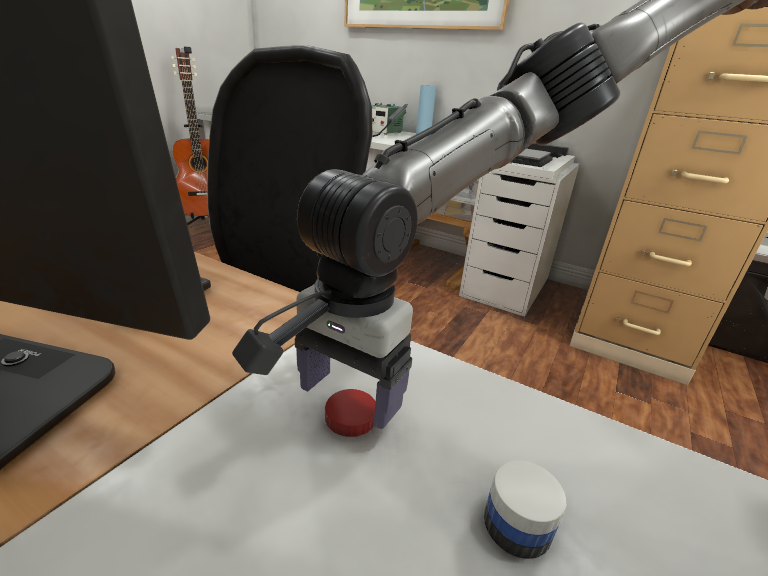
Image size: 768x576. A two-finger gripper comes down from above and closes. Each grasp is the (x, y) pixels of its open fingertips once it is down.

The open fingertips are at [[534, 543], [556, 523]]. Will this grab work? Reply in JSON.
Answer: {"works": false, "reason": "too_narrow"}

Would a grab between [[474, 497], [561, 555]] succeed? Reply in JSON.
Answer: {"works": true}

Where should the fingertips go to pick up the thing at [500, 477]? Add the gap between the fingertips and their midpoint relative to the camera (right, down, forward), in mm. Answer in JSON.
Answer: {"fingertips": [[476, 490], [569, 540]], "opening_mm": 75, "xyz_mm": [109, 181, 331]}

